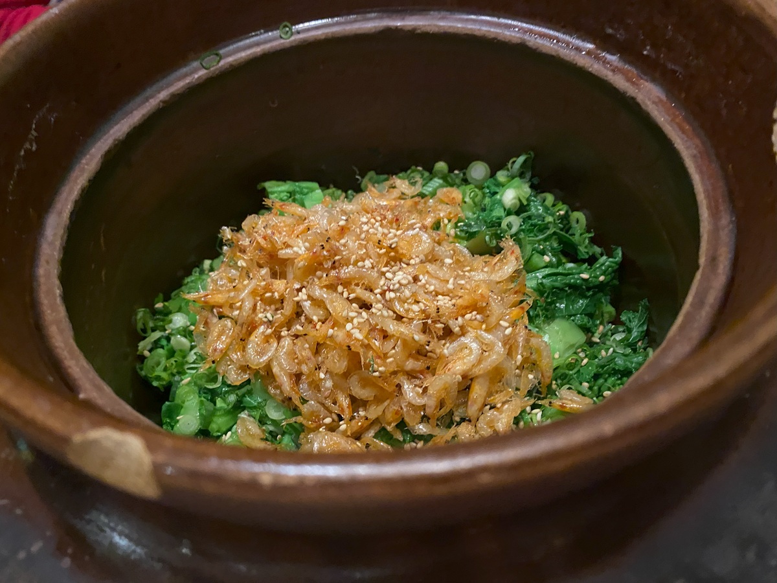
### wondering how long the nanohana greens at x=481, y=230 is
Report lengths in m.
0.138 meters

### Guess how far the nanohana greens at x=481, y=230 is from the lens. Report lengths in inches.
8.9 inches

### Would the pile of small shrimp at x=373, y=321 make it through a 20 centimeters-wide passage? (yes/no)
yes

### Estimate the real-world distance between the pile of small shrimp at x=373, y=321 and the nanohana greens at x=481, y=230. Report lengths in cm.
5.1 centimeters

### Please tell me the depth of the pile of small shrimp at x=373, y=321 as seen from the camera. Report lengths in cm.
19.5 centimeters

